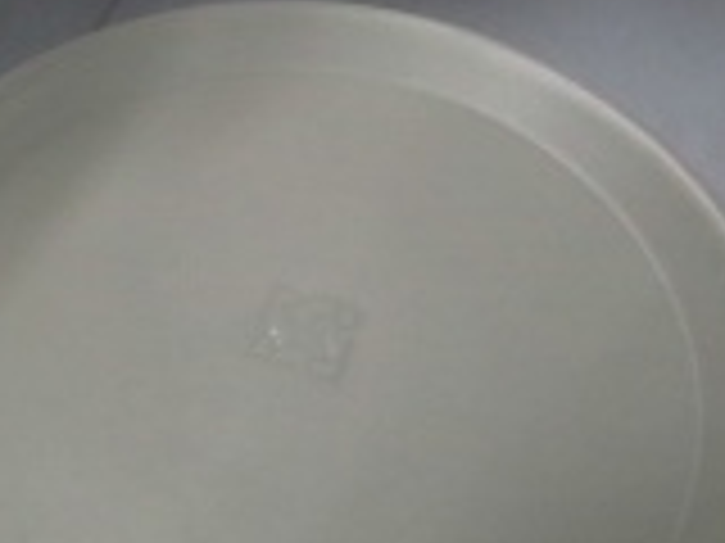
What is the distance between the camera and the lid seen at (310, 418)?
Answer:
Around 75 mm.
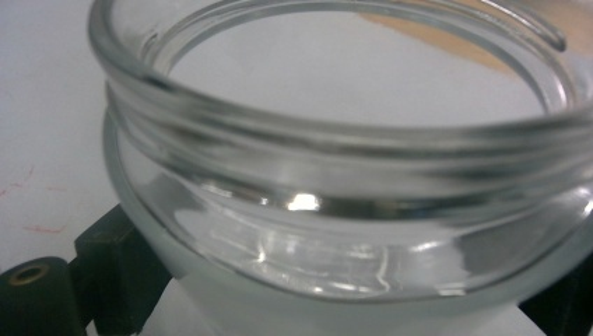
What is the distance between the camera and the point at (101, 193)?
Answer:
Around 153 mm.
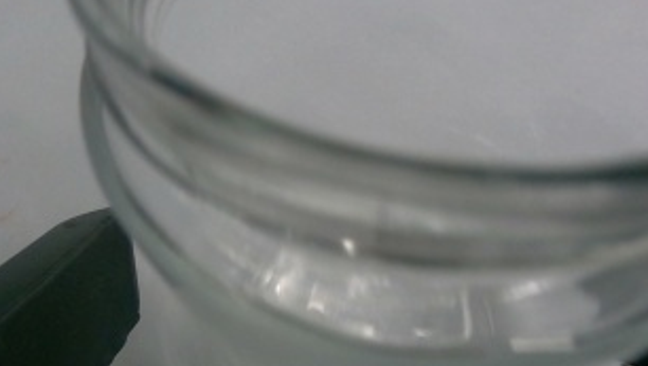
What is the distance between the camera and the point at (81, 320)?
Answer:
Around 68 mm.
